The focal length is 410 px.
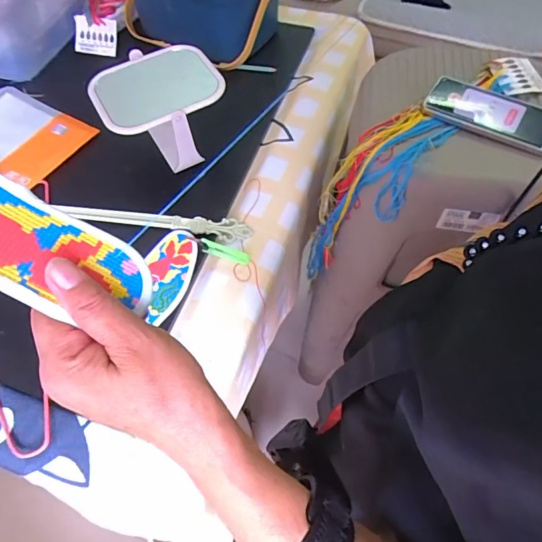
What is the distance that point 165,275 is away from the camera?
53.5cm

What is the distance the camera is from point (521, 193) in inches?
19.37

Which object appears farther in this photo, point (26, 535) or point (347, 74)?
point (26, 535)

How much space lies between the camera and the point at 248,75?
746 millimetres

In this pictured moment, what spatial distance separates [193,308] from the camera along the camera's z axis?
52.7 cm

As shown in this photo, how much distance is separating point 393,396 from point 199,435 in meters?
0.155

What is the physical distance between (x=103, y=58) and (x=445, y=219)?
68.2 centimetres

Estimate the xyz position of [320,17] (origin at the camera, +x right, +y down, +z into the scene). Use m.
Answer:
(0.104, -0.532, 0.862)

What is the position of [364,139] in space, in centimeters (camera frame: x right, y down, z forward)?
(12.2, -17.2, 53.8)

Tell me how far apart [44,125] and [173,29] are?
327 millimetres

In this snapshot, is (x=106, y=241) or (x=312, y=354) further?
(x=312, y=354)

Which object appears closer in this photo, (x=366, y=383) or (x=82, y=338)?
(x=82, y=338)

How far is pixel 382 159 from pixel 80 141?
1.532ft

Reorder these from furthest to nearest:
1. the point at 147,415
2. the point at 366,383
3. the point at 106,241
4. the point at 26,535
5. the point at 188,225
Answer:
1. the point at 26,535
2. the point at 188,225
3. the point at 366,383
4. the point at 106,241
5. the point at 147,415

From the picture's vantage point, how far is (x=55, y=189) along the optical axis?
24.59 inches

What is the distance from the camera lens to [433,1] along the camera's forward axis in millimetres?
1348

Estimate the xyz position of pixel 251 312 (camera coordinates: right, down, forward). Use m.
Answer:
(-0.025, 0.052, 0.521)

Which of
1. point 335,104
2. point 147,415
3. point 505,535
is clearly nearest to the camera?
point 505,535

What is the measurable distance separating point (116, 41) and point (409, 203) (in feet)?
2.054

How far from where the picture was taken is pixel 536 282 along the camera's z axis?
0.614 ft

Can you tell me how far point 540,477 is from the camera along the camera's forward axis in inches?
5.32

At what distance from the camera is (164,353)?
0.679 ft

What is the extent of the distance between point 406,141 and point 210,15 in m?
0.430
